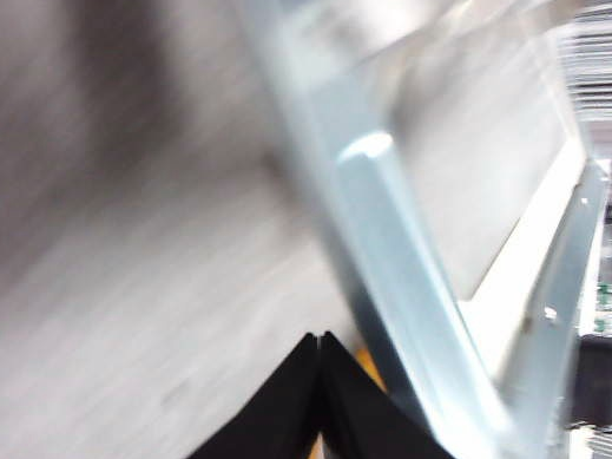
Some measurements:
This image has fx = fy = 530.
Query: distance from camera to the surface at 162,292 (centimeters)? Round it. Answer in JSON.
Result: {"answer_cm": 16}
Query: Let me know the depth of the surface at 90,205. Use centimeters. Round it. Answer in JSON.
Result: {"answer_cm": 14}
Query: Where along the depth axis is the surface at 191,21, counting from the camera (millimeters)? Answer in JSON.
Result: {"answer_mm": 159}
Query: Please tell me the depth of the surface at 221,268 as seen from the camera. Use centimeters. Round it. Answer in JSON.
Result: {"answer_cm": 18}
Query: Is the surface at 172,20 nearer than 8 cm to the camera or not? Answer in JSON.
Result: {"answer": false}
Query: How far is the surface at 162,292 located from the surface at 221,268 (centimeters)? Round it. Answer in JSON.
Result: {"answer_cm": 3}
